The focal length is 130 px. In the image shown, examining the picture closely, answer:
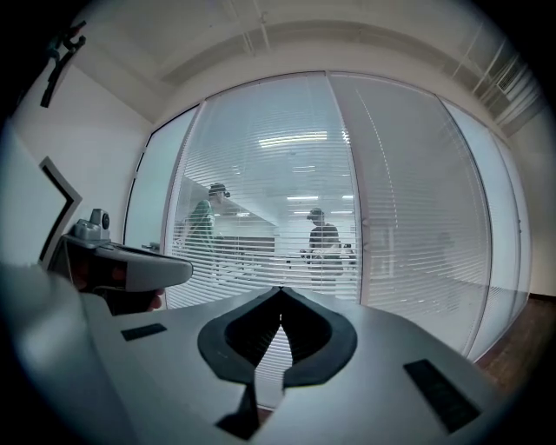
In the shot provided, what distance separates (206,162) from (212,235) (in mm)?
415

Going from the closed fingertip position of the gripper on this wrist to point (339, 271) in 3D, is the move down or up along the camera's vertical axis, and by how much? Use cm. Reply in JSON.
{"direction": "down", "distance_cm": 12.8}

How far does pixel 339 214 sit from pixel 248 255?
1.265 ft

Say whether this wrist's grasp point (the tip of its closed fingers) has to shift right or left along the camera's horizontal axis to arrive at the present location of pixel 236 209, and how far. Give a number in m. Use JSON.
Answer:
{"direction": "left", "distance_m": 0.175}

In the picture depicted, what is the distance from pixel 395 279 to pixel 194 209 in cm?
93.9

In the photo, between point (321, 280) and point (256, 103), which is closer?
point (321, 280)

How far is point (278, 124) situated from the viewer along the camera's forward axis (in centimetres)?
58.0

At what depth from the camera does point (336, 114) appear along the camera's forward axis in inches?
20.69

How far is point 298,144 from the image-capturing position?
1.768ft

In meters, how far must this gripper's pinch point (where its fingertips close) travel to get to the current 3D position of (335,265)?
0.40

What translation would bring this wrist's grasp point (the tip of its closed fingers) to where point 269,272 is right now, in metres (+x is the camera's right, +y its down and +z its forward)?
(-0.027, 0.143, 0.370)

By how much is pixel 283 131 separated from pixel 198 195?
536 millimetres

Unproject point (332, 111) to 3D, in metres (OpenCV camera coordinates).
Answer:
(0.275, -0.561, 0.533)

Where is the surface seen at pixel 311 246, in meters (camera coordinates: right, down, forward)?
(0.118, 0.093, 0.462)

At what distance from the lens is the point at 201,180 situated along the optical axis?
24.51 inches

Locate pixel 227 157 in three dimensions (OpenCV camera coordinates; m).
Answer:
(-0.264, -0.322, 0.609)

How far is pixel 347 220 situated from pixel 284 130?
0.51 metres

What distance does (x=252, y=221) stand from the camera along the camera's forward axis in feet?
1.73

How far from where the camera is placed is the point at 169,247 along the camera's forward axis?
0.61 metres

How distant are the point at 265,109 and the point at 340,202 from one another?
66.4cm

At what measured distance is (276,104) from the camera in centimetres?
61.1

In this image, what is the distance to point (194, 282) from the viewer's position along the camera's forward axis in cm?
54.0

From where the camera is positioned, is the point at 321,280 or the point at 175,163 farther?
the point at 175,163

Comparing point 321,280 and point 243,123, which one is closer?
point 321,280

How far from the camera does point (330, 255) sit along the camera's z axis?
443 millimetres
